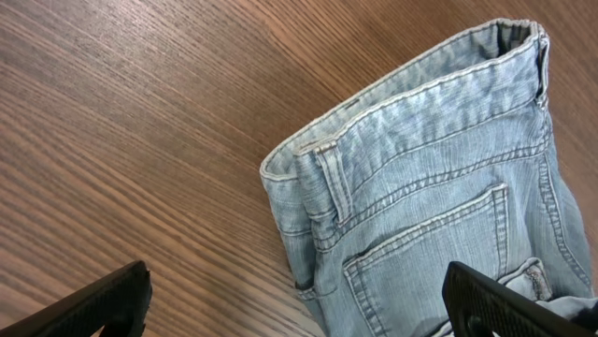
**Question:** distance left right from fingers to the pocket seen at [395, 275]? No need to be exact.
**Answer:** 72 mm right.

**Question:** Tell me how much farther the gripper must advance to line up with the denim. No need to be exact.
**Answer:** 113 mm.

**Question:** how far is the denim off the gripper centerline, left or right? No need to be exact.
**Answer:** 80 mm right.

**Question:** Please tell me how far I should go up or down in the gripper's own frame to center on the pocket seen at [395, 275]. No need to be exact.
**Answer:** 97 mm down.

